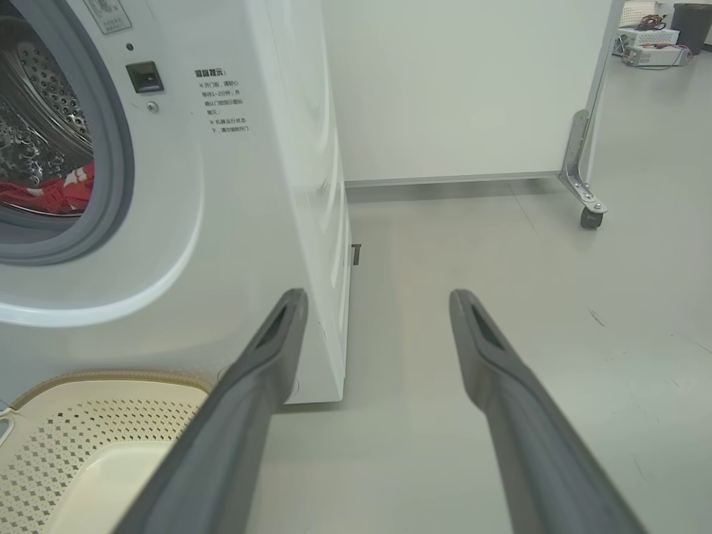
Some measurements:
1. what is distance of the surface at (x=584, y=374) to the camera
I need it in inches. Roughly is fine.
21 inches
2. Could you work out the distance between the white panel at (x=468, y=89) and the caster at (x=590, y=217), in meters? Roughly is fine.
0.40 meters
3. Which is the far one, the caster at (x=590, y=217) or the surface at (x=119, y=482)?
The caster at (x=590, y=217)
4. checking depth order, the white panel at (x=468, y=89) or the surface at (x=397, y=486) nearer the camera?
The surface at (x=397, y=486)
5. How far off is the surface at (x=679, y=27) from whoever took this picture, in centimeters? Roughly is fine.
221 centimeters
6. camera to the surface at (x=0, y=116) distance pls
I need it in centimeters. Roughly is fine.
56 centimeters
